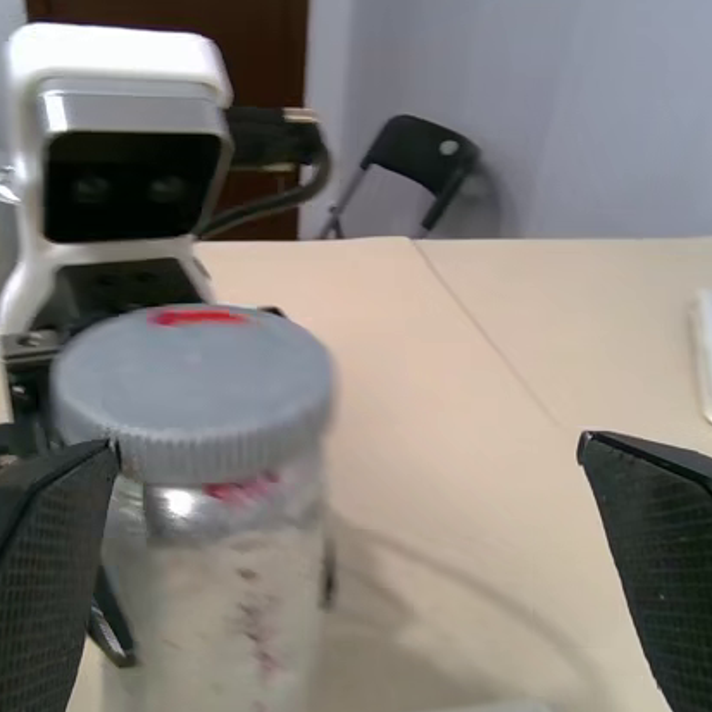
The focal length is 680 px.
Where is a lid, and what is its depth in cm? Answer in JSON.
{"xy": [211, 392], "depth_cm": 11.5}
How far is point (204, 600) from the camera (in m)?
0.115
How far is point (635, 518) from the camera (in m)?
0.087
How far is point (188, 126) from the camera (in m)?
0.147
